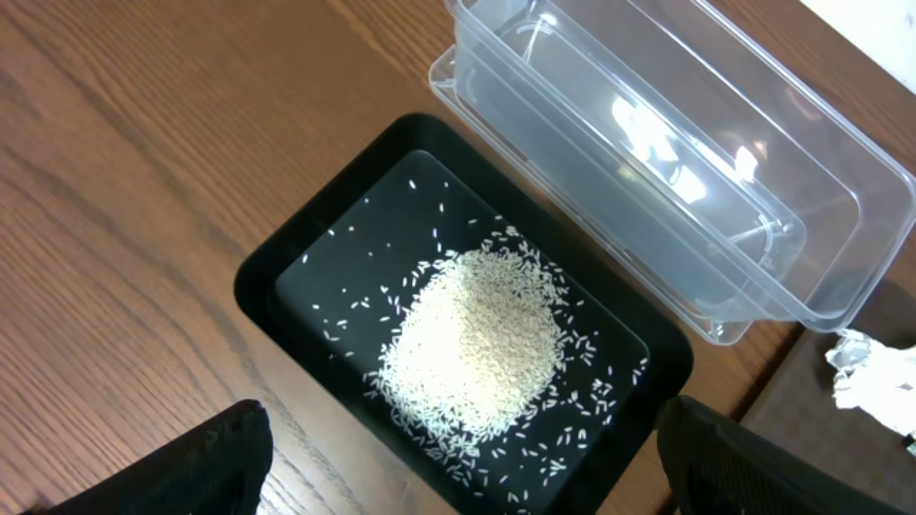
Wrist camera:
Question: Counting pixel columns from the left edge, does the white tissue come after the middle column?
[A] no
[B] yes
Answer: [B]

Question: Suppose the picture is rotated 360 degrees. Which side of the gripper would the white tissue then be on, left or right?
[A] right
[B] left
Answer: [A]

